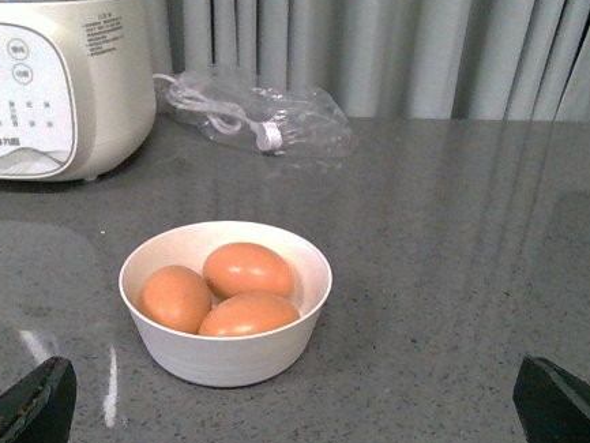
Q1. does the gripper need to shift right to line up with the white bowl at (225, 356)
Reply YES or NO.
A1. NO

Q2. Determine the axial distance between the fingertips and the white bowl at (225, 356).
A2. Approximately 12.9 cm

